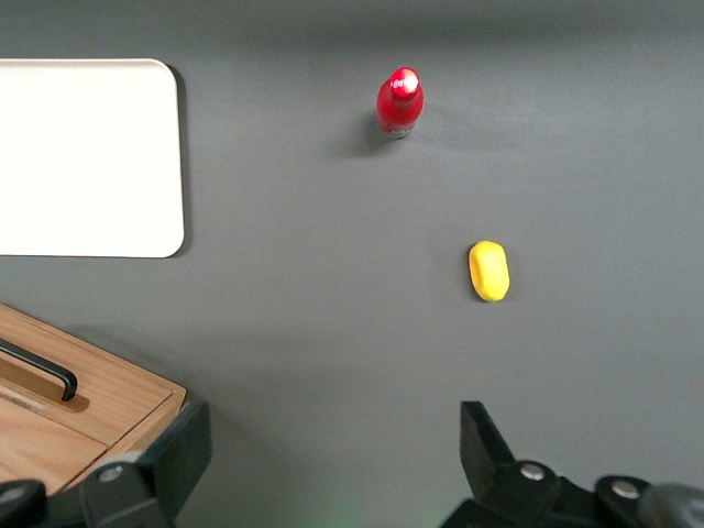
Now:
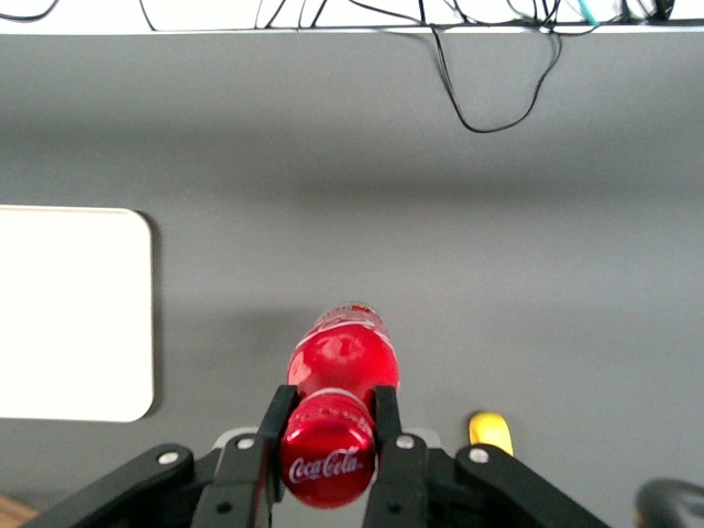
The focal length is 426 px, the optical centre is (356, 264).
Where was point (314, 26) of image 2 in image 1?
out of view
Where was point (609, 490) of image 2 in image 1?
[599, 318]
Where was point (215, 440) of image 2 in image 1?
[239, 276]
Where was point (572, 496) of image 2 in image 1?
[564, 325]
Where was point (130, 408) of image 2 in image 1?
[162, 248]
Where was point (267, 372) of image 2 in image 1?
[285, 211]
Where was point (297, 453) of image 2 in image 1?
moved
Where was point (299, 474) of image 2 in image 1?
moved
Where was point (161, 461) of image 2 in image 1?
on the gripper
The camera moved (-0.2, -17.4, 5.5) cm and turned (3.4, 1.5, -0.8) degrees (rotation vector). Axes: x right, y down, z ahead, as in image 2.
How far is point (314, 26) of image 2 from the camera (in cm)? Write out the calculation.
Match in image 1: out of view, so can't triangulate
Depth ≈ 49.4 cm
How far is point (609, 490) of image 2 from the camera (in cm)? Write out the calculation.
Match in image 1: (599, 318)
Lens distortion: small
Without the rotation = (599, 318) rotated by (-3.4, -1.5, 0.8) degrees = (586, 346)
Disparity in y = 346 - 490 = -144 px
Pixels from centre = 346 - 264 = 82 px
Depth = (focal length × move down - pixels from centre × move ahead) / disparity = (426 × (-17.4) - 82 × 5.5) / (-144) = (-7412.4 - 451) / (-144) = -7863.4 / (-144) = 54.6 cm
